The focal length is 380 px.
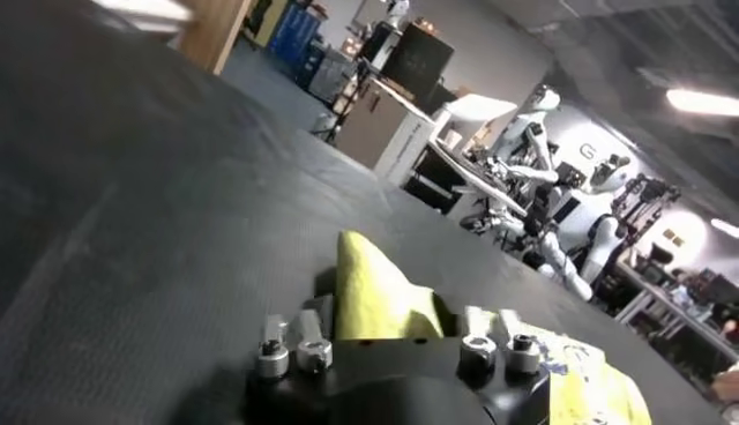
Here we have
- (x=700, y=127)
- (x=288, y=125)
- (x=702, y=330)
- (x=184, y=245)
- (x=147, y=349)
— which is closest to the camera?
(x=147, y=349)

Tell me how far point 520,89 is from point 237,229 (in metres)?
7.400

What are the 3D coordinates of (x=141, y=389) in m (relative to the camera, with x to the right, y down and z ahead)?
(-0.083, 0.064, 0.136)

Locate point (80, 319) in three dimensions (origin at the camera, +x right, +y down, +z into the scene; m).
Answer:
(-0.111, 0.041, 0.144)

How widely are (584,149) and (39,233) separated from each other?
7.488 metres

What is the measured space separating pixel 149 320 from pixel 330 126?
152.39 inches

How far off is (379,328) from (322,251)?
10.4 centimetres

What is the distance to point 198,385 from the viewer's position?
0.150 m

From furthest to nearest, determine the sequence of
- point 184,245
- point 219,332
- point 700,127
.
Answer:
1. point 700,127
2. point 184,245
3. point 219,332

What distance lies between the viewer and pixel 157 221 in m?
0.217

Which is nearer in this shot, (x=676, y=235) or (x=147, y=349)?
(x=147, y=349)

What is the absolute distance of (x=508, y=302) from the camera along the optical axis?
18.37 inches

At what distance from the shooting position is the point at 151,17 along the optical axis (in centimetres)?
75.4

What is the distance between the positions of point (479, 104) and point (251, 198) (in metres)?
2.741

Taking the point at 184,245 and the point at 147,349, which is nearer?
the point at 147,349

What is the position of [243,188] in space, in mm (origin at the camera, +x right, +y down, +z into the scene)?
(-104, -20, 309)

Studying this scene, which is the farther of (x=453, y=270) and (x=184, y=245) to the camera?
(x=453, y=270)

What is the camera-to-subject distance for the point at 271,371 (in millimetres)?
148

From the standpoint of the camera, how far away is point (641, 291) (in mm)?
3693

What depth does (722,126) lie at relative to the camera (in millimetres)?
5666

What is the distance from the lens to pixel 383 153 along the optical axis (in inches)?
48.67

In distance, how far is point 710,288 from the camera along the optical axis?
487.2cm

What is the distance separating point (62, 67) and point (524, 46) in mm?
7492
